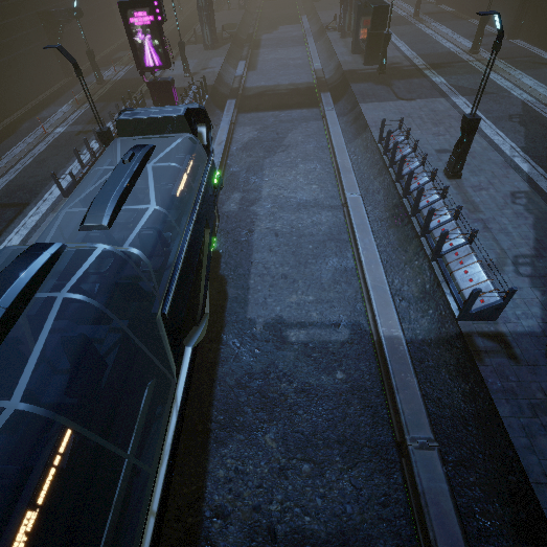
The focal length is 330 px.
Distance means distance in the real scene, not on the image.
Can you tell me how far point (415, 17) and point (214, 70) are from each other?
2461 centimetres

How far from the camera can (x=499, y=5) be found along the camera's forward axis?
30.6 m

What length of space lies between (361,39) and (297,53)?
849cm

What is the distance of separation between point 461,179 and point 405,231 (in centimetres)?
406

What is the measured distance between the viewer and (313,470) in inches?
318

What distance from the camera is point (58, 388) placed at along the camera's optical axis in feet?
17.4

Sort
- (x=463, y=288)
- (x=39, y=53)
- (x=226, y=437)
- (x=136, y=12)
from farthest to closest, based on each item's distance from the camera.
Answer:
(x=39, y=53) > (x=136, y=12) > (x=463, y=288) > (x=226, y=437)

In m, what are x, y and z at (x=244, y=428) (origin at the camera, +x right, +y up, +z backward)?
(-0.78, -4.04, -8.78)

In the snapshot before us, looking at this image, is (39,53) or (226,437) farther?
(39,53)

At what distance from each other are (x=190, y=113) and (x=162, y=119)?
2.88ft

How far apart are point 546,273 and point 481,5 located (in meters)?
36.6

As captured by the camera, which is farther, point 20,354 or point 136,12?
point 136,12

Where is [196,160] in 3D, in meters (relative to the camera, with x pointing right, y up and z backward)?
(-2.31, 3.35, -9.76)

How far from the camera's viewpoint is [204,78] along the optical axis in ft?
75.5

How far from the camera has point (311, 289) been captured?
1198cm

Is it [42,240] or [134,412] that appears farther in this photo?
[42,240]

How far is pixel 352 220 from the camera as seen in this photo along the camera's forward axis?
1341 cm

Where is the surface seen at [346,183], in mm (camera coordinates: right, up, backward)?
(3288, 4091, -15285)

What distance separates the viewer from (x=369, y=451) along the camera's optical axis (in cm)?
831

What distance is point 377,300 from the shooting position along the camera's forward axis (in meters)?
10.6

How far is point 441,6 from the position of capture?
3976 cm

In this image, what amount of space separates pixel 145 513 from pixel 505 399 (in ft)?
25.7

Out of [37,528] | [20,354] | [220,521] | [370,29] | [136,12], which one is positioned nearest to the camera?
[37,528]
